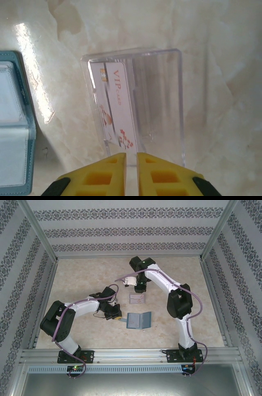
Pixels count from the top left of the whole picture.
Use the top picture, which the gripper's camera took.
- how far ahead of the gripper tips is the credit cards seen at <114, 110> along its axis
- 63 millimeters.
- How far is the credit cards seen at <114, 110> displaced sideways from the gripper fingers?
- Left by 16 millimeters.
